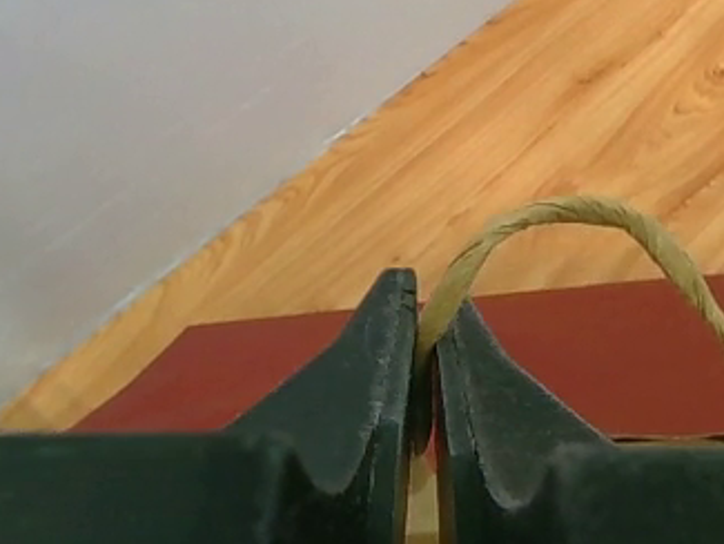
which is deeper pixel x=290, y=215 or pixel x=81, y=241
pixel x=290, y=215
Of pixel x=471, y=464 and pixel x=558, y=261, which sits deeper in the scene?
pixel x=558, y=261
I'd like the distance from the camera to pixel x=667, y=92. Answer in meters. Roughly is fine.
~0.57 meters
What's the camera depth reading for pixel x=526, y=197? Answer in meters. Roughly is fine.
~0.55 meters
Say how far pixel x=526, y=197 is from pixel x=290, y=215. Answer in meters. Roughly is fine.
~0.15 meters
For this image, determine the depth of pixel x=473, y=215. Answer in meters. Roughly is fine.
~0.55 meters
